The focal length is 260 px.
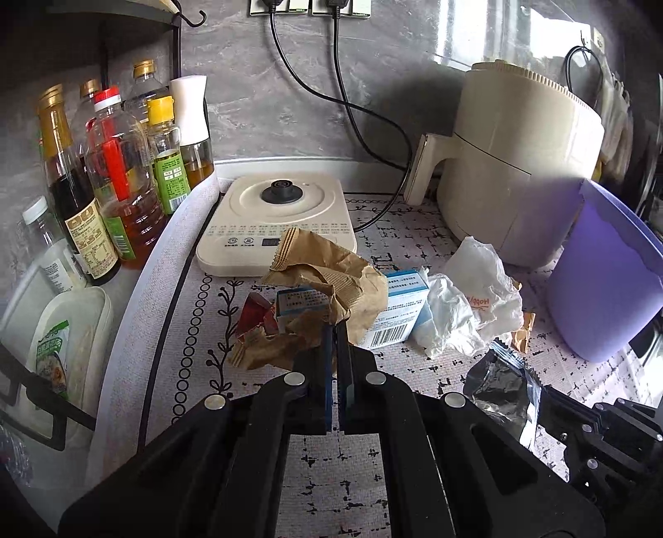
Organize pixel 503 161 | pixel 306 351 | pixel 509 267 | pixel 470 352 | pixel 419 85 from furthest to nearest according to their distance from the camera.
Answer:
pixel 419 85 → pixel 509 267 → pixel 503 161 → pixel 470 352 → pixel 306 351

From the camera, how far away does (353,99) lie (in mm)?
340

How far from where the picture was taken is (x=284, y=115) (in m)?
0.348

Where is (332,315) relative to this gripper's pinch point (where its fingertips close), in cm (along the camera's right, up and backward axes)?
(0.1, 1.1, 1.1)

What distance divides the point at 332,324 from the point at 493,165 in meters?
0.263

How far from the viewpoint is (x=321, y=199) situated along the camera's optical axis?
1.089ft

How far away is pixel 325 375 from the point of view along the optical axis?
0.082 meters

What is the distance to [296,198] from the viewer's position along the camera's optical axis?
0.327 metres

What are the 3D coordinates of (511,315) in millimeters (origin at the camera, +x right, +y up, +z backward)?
(149, -42, -169)

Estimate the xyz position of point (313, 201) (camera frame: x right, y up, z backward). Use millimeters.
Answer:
(-23, 85, -329)

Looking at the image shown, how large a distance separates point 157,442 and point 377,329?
0.526ft

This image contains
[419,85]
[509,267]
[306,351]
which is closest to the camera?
[306,351]

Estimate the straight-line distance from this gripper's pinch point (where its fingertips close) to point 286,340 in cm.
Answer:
3.0

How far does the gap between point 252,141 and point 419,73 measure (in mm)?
301

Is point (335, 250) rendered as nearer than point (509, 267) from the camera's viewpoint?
Yes

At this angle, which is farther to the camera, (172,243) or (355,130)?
(355,130)

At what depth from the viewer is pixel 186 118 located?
26.4 centimetres

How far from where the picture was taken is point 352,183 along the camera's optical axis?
16.45 inches

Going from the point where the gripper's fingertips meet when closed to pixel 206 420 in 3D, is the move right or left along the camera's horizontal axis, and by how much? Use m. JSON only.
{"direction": "left", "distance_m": 0.035}

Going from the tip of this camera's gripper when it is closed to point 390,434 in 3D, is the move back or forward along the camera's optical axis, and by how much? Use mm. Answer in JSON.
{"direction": "back", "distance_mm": 78}

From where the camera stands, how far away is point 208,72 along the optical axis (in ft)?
0.906

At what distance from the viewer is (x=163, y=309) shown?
0.212 meters

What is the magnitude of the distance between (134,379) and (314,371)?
0.179 m

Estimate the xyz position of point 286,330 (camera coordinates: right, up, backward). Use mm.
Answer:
(-26, -39, -145)

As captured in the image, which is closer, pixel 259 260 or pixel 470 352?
pixel 470 352

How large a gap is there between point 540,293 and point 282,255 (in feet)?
1.109

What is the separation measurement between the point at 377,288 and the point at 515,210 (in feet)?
0.767
